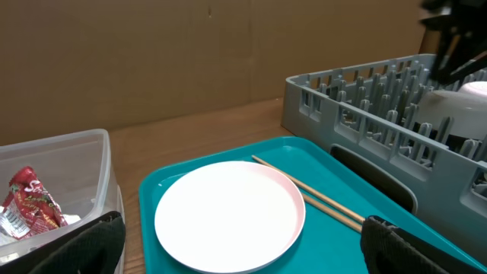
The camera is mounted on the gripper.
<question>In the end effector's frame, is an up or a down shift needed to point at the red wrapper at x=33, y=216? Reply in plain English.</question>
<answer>To aim directly at the red wrapper at x=33, y=216, the end effector must shift, in its own frame, down.</answer>
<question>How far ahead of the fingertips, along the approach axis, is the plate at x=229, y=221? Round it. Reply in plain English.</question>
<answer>Along the gripper's pointing direction, the plate at x=229, y=221 lies ahead of the fingertips by 16 centimetres.</answer>
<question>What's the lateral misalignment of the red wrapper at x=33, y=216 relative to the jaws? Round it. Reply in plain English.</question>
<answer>The horizontal offset in the image from the tool tip to the red wrapper at x=33, y=216 is 21 centimetres left.</answer>
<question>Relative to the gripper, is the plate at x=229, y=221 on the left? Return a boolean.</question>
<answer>true</answer>
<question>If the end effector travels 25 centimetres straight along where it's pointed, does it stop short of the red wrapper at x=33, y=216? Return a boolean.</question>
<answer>false</answer>
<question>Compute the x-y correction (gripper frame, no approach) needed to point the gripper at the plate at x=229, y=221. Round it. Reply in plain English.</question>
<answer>The alignment correction needed for the plate at x=229, y=221 in the gripper's own frame is 2 centimetres left and 16 centimetres down.</answer>
